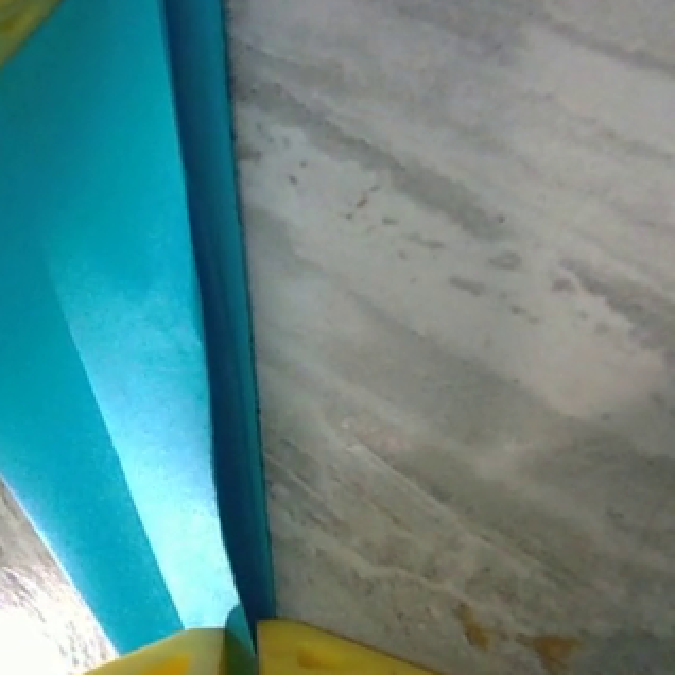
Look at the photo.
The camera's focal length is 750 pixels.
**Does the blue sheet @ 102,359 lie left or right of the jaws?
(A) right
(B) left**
B

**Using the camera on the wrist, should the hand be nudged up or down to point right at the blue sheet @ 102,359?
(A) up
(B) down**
A

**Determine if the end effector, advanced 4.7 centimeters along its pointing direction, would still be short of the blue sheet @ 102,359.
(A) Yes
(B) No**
B

